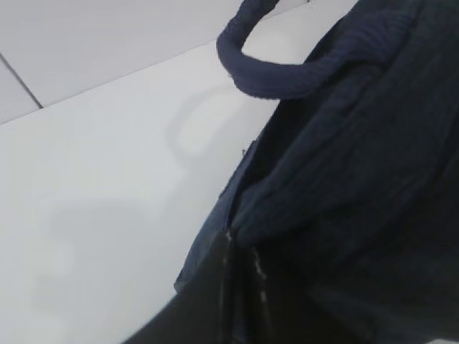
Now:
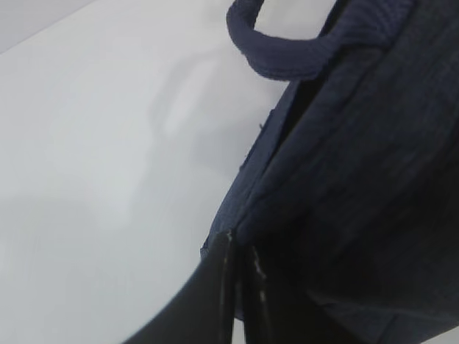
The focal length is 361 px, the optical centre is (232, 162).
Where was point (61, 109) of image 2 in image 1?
[157, 135]
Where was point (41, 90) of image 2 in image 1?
[144, 115]
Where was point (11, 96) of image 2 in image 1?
[118, 116]
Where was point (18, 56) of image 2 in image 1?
[130, 82]
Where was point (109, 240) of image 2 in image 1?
[176, 261]
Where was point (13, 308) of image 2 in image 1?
[83, 303]
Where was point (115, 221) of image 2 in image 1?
[184, 245]
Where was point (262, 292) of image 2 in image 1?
on the gripper
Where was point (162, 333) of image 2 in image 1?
on the gripper
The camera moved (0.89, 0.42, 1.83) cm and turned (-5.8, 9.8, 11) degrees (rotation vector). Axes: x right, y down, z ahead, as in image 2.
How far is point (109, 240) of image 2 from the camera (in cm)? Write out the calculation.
In image 1: (176, 261)
Lens distortion: small
With the camera's turn undone = (176, 261) rotated by (5.8, -9.8, -11) degrees = (130, 241)
Shift in x = 130 - 109 = 21 px
Pixels from centre = 130 - 232 = -102 px
Depth = (focal length × move right - pixels from centre × move ahead) / shift = (361 × 0.89 - (-102) × 1.83) / 21 = (321.29 - (-186.66)) / 21 = 507.95 / 21 = 24.2 cm
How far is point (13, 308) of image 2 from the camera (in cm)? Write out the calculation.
In image 1: (83, 303)
Lens distortion: small
With the camera's turn undone = (83, 303) rotated by (5.8, -9.8, -11) degrees = (41, 305)
Shift in x = 41 - 13 = 28 px
Pixels from centre = 41 - 232 = -191 px
Depth = (focal length × move right - pixels from centre × move ahead) / shift = (361 × 0.89 - (-191) × 1.83) / 28 = (321.29 - (-349.53)) / 28 = 670.82 / 28 = 24.0 cm
